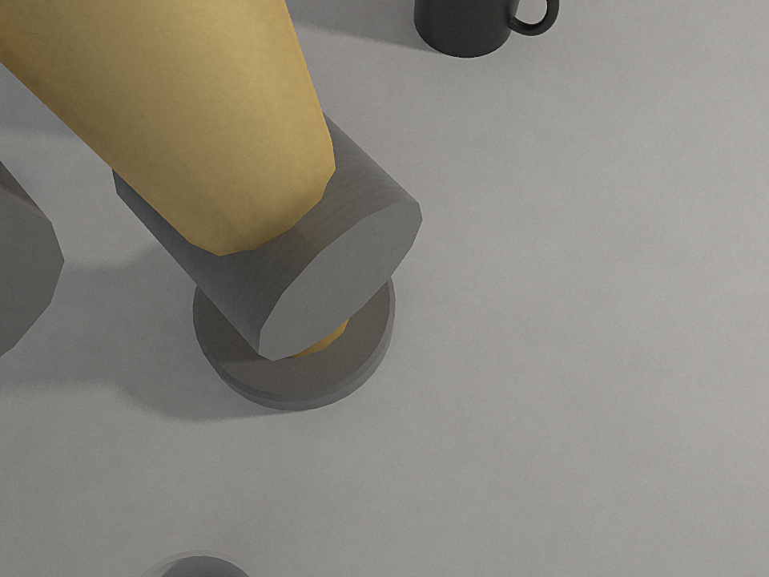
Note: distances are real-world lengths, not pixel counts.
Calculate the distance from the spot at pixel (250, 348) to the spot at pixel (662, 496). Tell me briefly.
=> It comes to 29.8 cm.
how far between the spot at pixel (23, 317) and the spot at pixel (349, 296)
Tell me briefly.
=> Approximately 15.5 cm.
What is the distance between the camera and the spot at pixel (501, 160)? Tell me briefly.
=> Somewhere near 57.0 cm.
